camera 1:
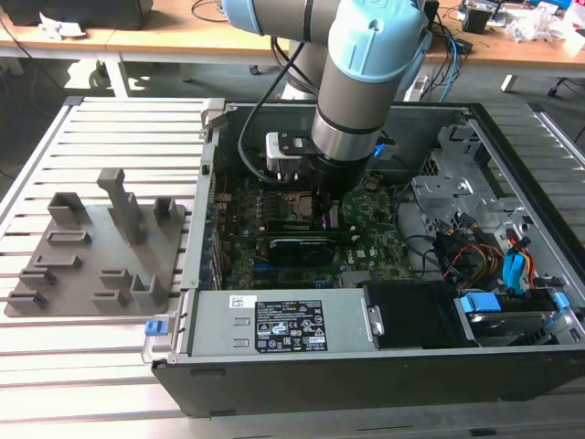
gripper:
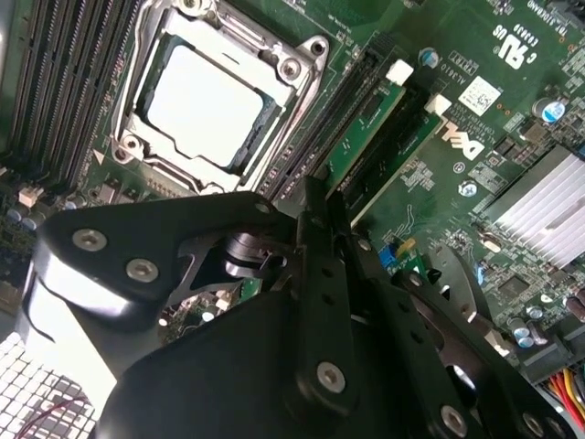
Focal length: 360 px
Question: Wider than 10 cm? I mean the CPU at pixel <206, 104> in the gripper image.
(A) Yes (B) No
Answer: B

